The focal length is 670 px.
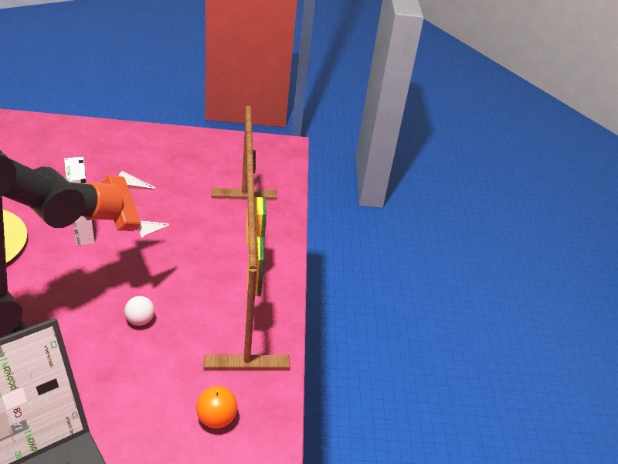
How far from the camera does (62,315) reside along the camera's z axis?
1312 mm

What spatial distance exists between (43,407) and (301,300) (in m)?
0.551

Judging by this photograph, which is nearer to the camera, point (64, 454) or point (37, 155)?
point (64, 454)

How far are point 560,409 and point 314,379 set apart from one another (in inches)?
31.57

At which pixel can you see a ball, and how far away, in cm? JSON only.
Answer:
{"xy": [139, 310], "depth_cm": 127.6}

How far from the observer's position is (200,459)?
3.626ft

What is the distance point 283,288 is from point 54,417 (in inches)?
20.93

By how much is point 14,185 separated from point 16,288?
38.0 cm

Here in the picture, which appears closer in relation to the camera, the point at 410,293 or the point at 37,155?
the point at 37,155

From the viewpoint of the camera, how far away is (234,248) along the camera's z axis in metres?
1.512

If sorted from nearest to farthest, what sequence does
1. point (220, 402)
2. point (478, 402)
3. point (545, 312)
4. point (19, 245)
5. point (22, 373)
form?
1. point (22, 373)
2. point (220, 402)
3. point (19, 245)
4. point (478, 402)
5. point (545, 312)

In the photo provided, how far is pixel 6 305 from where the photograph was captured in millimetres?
1137

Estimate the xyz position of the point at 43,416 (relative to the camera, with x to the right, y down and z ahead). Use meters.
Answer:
(-0.417, 0.289, 1.057)

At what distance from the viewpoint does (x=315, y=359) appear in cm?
222.9

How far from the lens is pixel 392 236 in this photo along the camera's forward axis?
276.7 centimetres

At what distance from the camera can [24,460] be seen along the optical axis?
1058mm

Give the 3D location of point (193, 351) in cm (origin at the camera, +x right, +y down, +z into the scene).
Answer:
(-21.9, 22.6, 127.6)

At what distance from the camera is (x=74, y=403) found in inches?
42.58
